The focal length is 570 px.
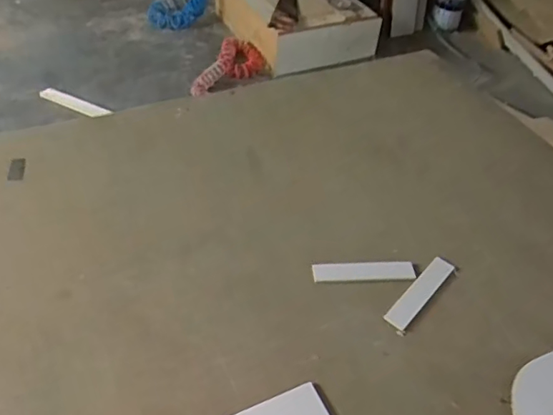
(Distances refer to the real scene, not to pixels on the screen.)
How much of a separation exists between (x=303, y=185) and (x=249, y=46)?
6.290 feet

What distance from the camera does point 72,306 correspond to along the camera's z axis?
748 millimetres

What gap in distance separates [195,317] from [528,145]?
69.2 cm

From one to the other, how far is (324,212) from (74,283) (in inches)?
15.64

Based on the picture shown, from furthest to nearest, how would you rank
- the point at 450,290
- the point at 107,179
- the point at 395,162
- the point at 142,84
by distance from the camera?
the point at 142,84 → the point at 395,162 → the point at 107,179 → the point at 450,290

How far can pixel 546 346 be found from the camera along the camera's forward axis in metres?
0.74

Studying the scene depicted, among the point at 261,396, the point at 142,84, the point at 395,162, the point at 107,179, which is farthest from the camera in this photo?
the point at 142,84

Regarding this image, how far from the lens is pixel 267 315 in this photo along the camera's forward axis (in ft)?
2.53

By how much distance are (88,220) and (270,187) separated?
0.959 feet

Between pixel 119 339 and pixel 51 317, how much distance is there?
0.10 meters

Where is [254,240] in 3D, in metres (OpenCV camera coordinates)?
(-0.034, 0.051, 0.876)

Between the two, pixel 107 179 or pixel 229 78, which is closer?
pixel 107 179

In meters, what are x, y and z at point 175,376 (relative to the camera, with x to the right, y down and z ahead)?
(-0.120, 0.202, 0.683)

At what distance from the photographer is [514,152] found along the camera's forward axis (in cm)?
102.9

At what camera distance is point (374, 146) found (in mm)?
1065

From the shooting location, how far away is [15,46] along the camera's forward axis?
98.74 inches

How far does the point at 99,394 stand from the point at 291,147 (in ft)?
1.75

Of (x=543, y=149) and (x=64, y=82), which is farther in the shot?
(x=64, y=82)

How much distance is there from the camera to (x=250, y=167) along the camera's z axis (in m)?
0.97

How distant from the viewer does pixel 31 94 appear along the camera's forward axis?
2318 mm

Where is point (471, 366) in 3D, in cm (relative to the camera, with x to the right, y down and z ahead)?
(25.6, 20.8, 73.3)

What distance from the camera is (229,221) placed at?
894 millimetres

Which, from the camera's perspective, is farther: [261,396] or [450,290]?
[450,290]
